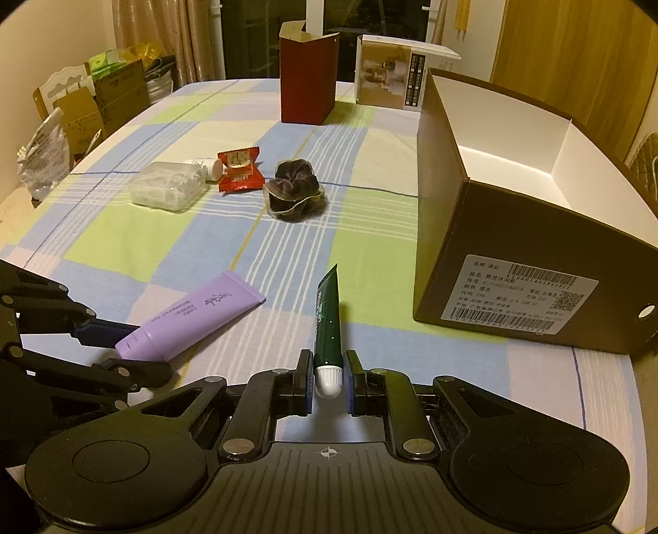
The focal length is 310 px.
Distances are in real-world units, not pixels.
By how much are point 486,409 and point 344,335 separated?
0.142 metres

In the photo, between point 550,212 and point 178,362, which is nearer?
point 550,212

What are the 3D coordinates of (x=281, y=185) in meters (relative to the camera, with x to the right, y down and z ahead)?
(-0.043, -0.090, 0.268)

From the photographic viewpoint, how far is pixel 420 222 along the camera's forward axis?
0.268 m

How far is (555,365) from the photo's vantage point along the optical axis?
189mm

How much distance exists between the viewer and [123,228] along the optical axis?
0.909 ft

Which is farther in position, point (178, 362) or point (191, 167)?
point (191, 167)

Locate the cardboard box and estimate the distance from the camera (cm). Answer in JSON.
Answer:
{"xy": [530, 263], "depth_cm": 14.8}

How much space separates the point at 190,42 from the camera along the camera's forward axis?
1117mm

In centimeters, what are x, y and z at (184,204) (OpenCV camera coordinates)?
(-15.5, -8.5, 29.6)

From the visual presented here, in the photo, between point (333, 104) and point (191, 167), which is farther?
point (333, 104)

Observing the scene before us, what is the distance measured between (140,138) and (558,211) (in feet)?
1.939

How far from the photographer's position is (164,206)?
291mm

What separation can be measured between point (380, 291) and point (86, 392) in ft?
0.673

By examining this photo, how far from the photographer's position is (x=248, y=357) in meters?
0.195

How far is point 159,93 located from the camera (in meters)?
1.147

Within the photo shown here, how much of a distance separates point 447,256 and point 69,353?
0.947 ft

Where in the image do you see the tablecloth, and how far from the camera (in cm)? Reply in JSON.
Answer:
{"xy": [136, 247], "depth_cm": 25.8}

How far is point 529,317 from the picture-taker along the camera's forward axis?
18.2 centimetres
